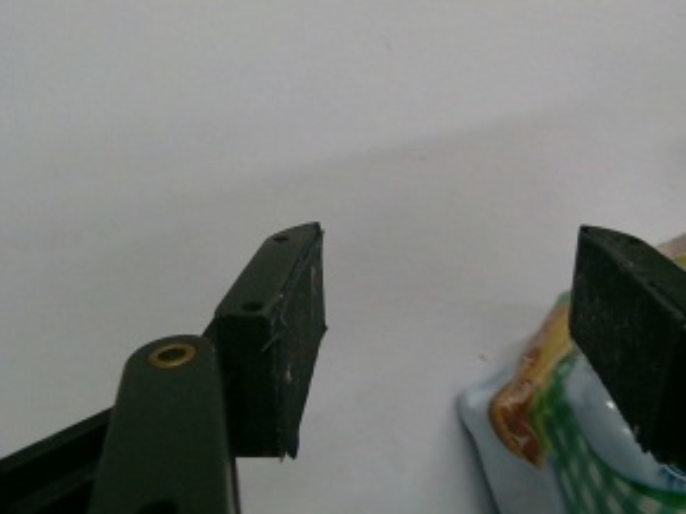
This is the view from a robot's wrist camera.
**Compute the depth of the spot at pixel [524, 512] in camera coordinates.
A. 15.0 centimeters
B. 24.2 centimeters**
A

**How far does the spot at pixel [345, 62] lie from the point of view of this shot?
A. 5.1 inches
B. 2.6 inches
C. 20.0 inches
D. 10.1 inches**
D

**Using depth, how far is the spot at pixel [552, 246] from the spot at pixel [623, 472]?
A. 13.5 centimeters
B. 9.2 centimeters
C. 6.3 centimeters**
A

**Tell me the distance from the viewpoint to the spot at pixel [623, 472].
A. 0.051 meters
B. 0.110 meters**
B

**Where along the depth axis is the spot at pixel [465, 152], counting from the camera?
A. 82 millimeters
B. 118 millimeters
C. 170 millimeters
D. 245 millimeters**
D

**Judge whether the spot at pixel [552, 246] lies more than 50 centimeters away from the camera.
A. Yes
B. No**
B

